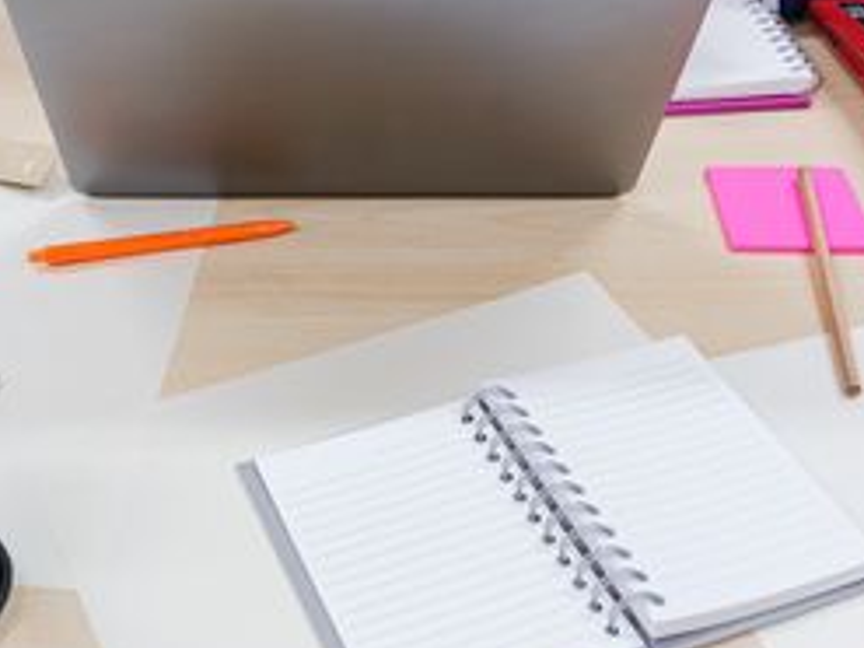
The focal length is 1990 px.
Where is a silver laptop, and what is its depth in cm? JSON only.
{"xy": [351, 75], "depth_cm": 96.5}
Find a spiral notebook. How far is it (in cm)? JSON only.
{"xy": [550, 537], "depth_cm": 81.4}
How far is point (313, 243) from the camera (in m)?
1.011
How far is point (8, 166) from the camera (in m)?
1.066
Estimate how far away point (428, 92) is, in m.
0.973
